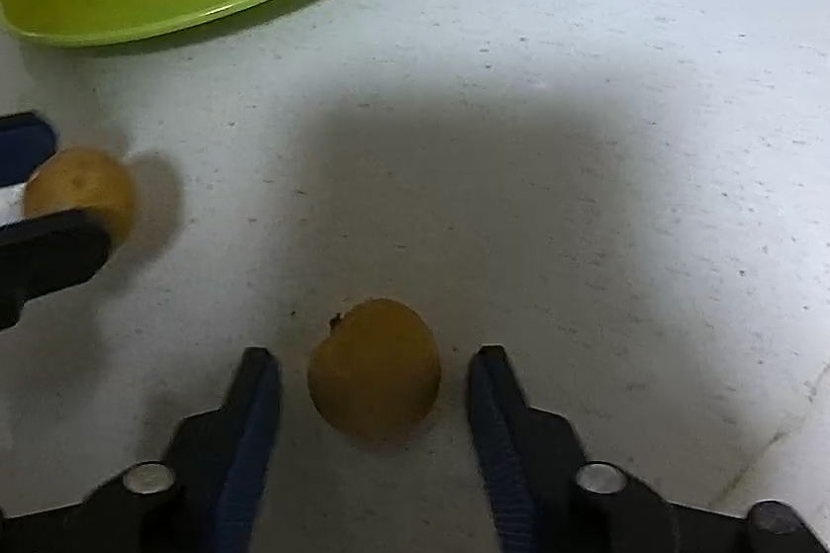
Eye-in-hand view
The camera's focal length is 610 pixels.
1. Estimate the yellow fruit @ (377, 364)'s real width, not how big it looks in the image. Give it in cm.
2.4
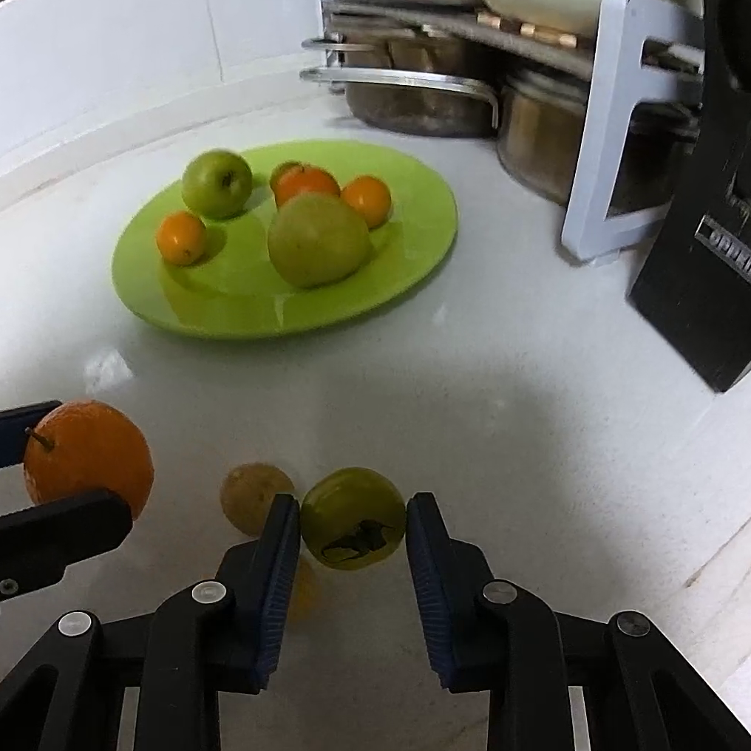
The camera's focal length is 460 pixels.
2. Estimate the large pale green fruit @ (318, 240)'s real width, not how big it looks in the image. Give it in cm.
5.0
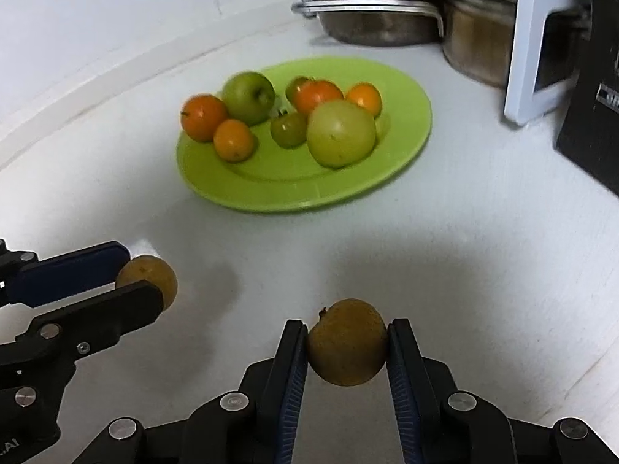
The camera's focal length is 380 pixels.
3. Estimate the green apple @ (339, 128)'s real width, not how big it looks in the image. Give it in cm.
4.8
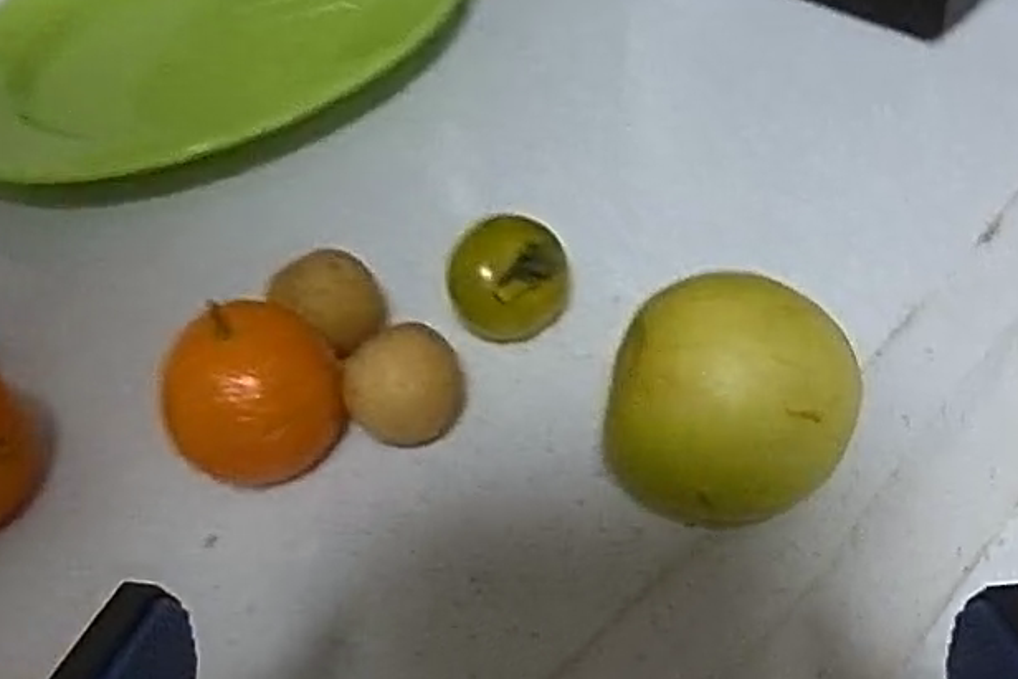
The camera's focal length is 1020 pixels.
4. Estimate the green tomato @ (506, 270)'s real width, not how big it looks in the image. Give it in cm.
2.9
